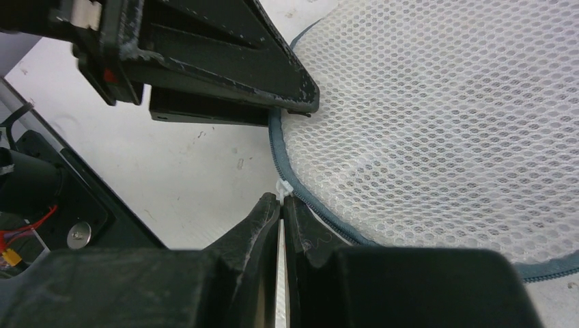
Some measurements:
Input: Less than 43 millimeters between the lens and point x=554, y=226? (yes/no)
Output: No.
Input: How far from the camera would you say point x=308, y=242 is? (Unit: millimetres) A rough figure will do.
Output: 85 millimeters.
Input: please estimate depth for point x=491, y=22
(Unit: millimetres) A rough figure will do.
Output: 146 millimeters.
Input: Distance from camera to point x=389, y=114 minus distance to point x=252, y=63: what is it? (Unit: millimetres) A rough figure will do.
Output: 23 millimeters.
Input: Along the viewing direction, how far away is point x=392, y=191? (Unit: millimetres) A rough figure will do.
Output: 131 millimeters.
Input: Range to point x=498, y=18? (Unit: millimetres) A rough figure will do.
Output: 145 millimeters.
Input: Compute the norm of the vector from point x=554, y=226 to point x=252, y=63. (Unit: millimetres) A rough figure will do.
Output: 133 millimeters.
